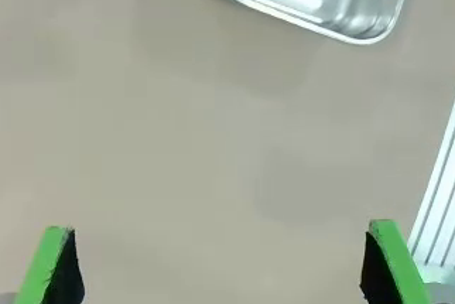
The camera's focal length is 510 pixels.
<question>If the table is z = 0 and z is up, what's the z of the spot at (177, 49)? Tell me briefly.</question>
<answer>Its height is 0 inches.</answer>
